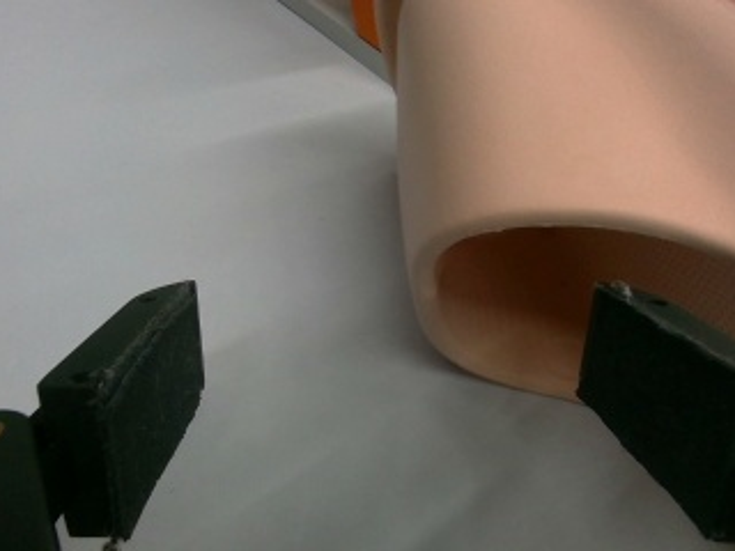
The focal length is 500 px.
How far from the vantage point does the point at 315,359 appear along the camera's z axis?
15.2cm

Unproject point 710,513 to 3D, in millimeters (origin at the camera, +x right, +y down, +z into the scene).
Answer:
(47, 33, 70)

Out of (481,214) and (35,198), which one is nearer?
(481,214)

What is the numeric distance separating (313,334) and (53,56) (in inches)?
8.41

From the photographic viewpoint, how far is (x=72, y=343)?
14.2 cm

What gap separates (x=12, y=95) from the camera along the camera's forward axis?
21.9 centimetres

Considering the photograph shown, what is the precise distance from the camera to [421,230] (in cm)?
10.8

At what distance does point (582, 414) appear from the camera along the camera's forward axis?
0.501 feet

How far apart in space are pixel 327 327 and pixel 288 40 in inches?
8.27

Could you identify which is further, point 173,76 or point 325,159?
point 173,76

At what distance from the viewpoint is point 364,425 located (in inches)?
5.50

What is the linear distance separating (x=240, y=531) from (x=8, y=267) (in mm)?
115

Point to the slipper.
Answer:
(598, 148)

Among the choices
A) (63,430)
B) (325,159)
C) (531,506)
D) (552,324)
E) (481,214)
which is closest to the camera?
(63,430)

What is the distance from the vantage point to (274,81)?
0.260m

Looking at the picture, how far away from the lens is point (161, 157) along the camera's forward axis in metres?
0.205

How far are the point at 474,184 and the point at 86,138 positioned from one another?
0.592 ft

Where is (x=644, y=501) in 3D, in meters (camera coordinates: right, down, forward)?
(0.075, 0.062, 0.137)
